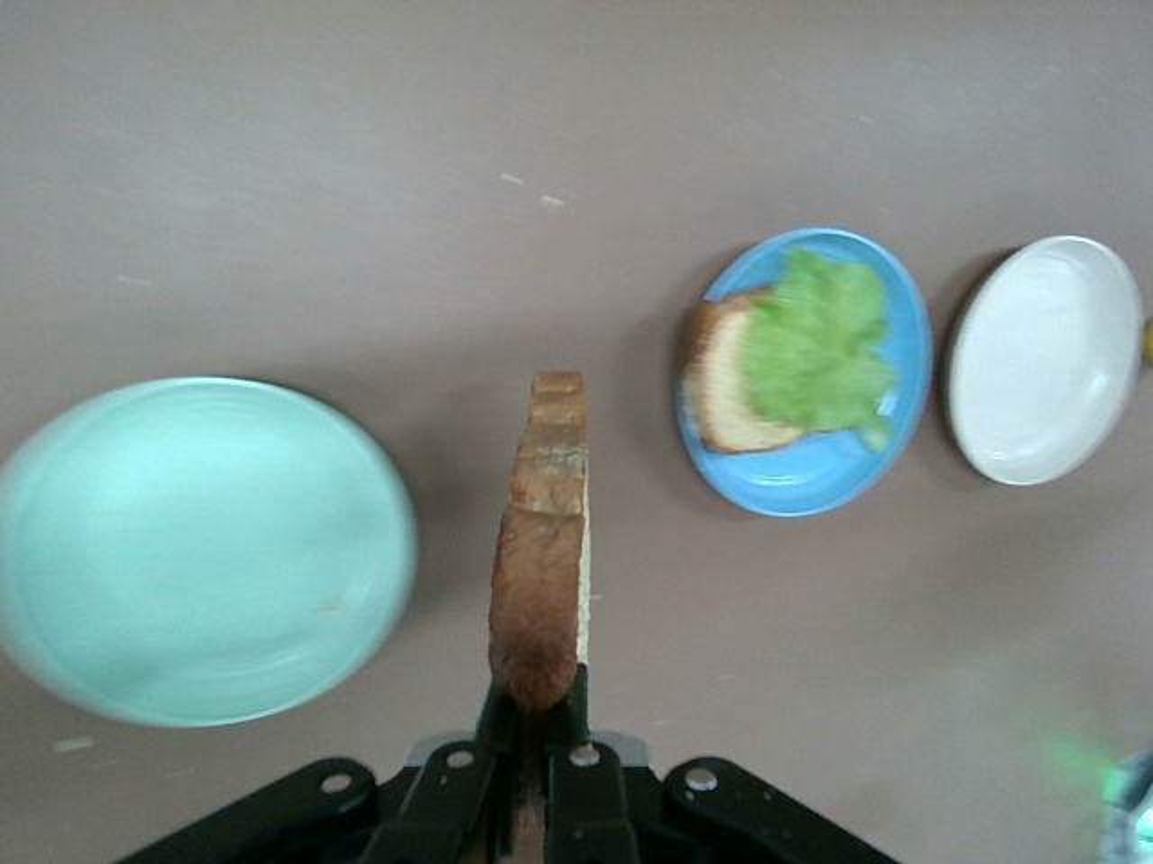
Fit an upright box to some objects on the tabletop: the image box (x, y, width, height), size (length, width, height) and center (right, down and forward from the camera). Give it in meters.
- blue plate: [676, 227, 255, 290], [0.201, 0.197, 0.020], [0.170, -0.039, 0.497] m

